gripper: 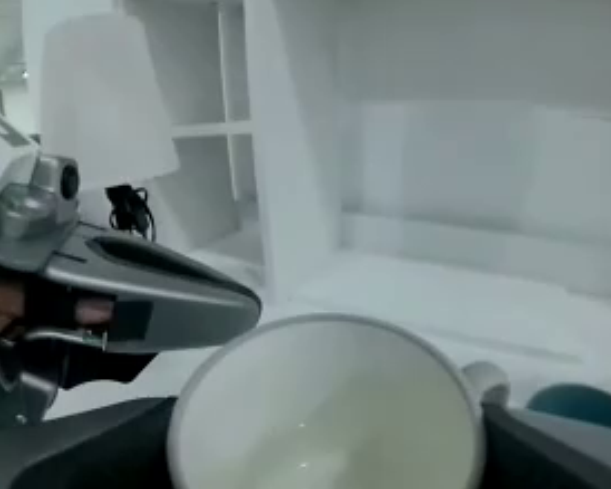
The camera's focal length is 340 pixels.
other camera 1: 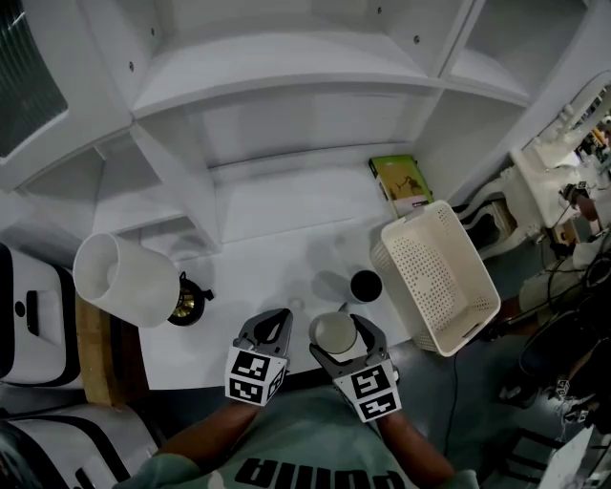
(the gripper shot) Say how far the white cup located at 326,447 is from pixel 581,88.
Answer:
573 millimeters
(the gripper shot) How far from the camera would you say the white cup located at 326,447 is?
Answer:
75 millimeters
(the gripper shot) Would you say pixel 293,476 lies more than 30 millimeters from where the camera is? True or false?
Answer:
true
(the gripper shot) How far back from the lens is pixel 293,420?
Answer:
79 millimeters
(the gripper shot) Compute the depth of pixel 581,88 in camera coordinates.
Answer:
377 millimeters
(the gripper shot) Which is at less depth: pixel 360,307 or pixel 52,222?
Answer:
pixel 52,222
